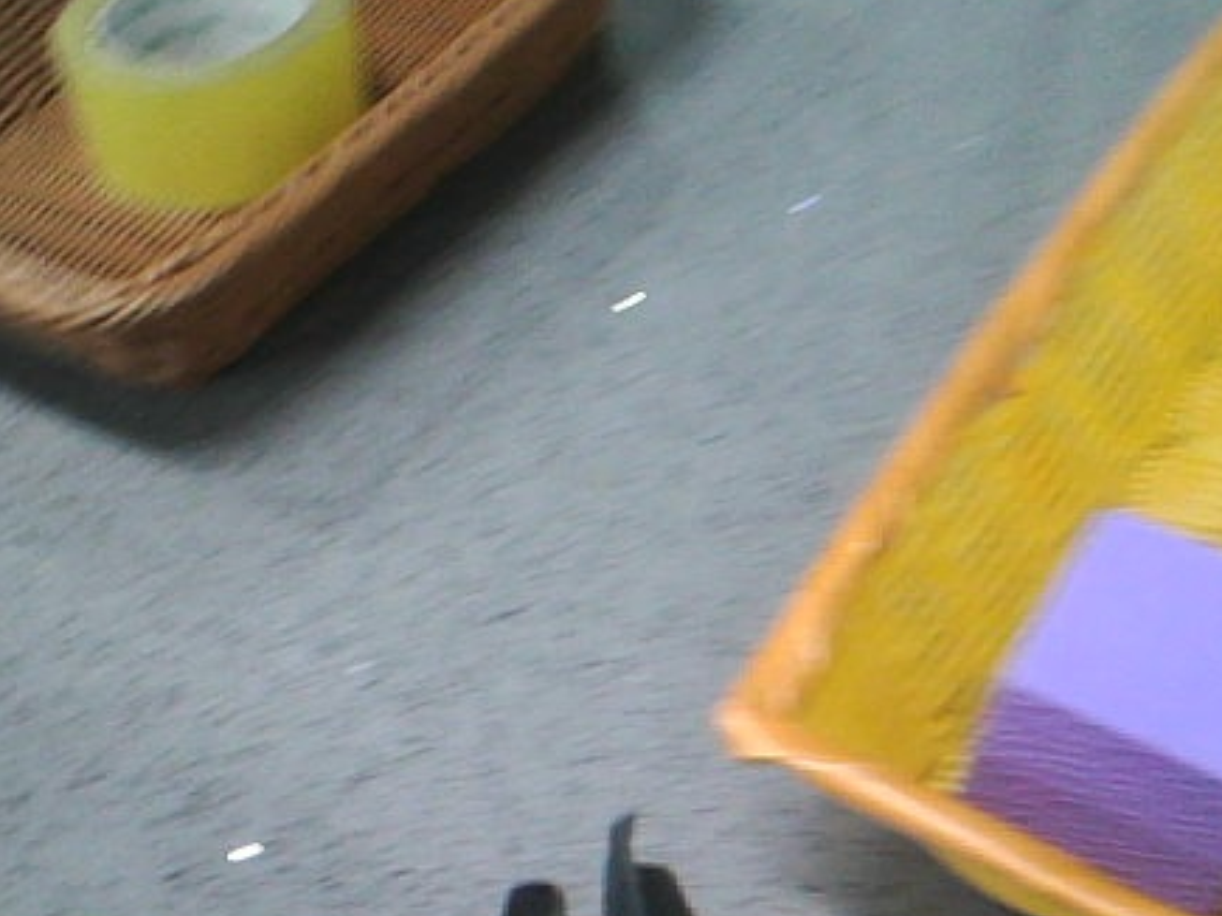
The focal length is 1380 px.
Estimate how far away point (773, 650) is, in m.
0.301
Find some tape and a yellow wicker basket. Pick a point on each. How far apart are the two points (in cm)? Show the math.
Tape: pixel (209, 71), depth ≈ 49.4 cm
Yellow wicker basket: pixel (917, 611), depth ≈ 33.4 cm
Offset across the image ≈ 28.5 cm
Depth offset = 49.4 - 33.4 = 16.0 cm
Distance = √(offset across the image² + depth offset²) = √(28.5² + 16.0²) = 32.7 cm
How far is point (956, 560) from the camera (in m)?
0.347
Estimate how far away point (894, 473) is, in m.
0.338
